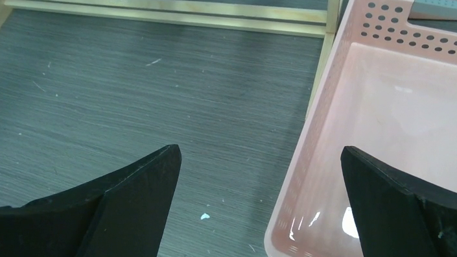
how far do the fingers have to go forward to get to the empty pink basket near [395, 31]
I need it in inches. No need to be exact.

About 8 in

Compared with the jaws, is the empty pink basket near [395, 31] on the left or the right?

Right

